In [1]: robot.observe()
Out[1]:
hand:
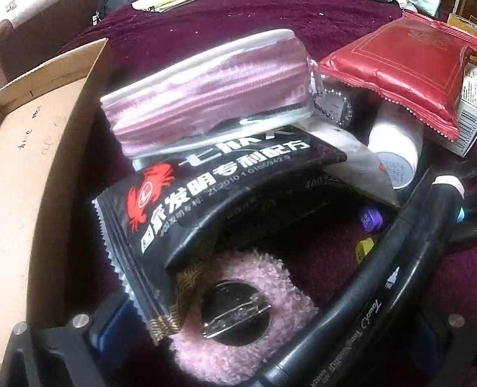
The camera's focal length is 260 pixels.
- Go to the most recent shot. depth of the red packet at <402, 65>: 10.5 cm
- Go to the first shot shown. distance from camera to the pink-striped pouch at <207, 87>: 9.5 cm
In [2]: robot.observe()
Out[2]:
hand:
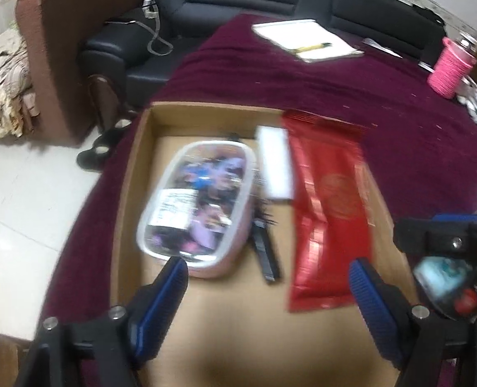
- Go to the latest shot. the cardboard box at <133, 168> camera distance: 18.6 cm
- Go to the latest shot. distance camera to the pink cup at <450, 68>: 39.5 cm
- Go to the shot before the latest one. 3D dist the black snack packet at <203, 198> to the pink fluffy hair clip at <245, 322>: 4.3 cm
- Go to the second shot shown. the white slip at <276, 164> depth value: 23.6 cm
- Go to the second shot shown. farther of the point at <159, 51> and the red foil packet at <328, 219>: the point at <159, 51>
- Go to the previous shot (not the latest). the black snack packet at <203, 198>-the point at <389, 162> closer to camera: the black snack packet at <203, 198>
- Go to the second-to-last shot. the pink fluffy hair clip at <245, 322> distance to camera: 7.7 cm
